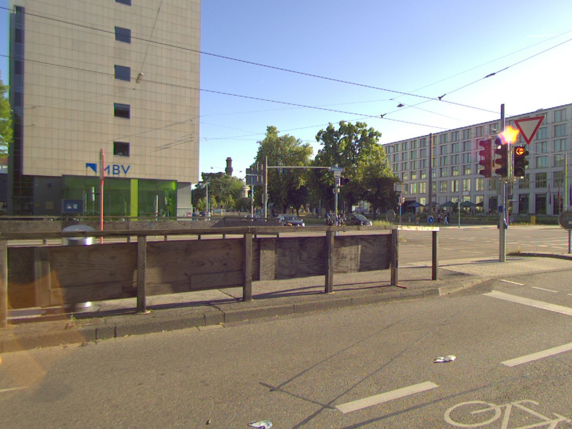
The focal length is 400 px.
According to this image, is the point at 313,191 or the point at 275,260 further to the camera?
the point at 313,191

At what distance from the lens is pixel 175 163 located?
128 ft

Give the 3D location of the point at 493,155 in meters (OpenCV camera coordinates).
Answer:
(6.22, -1.69, 11.41)

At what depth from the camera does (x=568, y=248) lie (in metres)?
14.2

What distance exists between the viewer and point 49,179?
35135 mm

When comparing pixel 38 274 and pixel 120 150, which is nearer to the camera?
pixel 38 274

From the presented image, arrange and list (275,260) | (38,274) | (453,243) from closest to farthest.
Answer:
(38,274)
(275,260)
(453,243)

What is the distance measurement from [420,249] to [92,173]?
88.6ft

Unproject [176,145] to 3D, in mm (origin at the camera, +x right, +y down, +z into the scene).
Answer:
(-10461, -6362, 39118)

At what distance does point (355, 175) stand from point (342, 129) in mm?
10078

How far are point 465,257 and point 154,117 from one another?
33540 mm

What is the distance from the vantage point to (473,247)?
1504 centimetres

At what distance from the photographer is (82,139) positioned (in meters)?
35.7

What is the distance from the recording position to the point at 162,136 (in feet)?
126

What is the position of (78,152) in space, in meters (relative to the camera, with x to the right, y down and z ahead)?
(-17.69, -5.13, 35.69)

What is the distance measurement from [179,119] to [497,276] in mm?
35692

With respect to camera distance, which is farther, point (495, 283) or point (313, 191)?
point (313, 191)

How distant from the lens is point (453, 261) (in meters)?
10.3

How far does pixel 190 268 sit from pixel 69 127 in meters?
35.2

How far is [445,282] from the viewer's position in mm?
7210

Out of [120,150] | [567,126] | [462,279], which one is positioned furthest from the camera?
[567,126]

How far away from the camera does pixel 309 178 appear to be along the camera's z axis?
241ft

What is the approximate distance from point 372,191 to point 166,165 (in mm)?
32377
